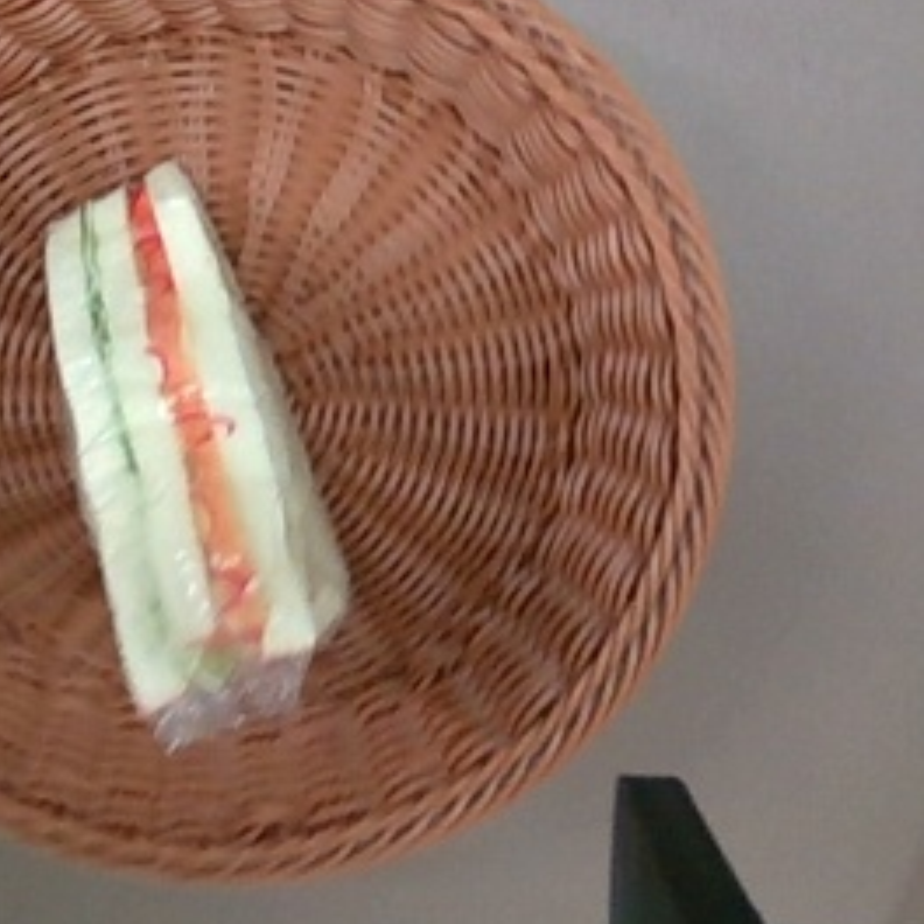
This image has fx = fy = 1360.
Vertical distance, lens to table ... 0.424 meters.
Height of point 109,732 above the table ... 0.024 meters.
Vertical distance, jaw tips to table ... 0.277 meters.
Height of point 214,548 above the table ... 0.113 meters.
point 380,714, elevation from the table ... 0.023 meters.
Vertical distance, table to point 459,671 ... 0.024 meters.
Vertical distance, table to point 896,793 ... 0.000 meters.
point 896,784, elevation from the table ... 0.000 meters.
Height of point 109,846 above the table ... 0.054 meters.
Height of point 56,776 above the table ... 0.040 meters.
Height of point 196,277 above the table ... 0.063 meters.
